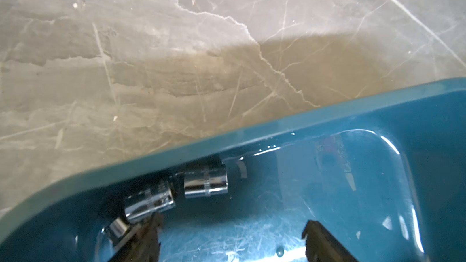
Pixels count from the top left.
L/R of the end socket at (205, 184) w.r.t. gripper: left
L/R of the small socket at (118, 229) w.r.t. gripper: left
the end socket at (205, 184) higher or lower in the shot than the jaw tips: higher
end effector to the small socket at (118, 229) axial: 0.006 meters
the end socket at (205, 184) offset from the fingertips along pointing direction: 0.023 meters
